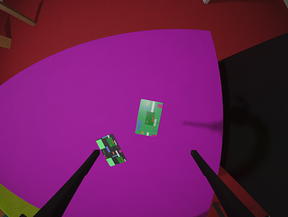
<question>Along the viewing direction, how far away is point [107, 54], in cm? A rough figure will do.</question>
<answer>28</answer>
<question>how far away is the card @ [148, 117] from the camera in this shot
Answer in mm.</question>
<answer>293</answer>
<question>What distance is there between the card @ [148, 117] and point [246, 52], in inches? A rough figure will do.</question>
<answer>23</answer>
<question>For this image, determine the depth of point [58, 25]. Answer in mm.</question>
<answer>967</answer>
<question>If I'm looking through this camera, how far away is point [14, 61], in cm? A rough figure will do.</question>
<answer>101</answer>
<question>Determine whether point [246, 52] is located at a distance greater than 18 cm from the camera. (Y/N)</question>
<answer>Y</answer>
